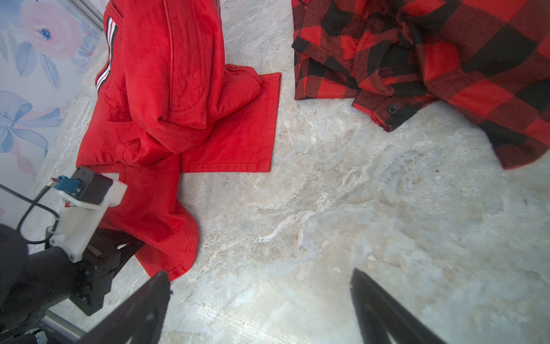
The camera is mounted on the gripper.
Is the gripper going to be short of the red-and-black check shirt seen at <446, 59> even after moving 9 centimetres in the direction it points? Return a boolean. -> true
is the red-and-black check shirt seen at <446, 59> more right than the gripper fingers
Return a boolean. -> true
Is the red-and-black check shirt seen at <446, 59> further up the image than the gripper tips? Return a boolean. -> true
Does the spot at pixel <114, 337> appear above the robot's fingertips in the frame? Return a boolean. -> false
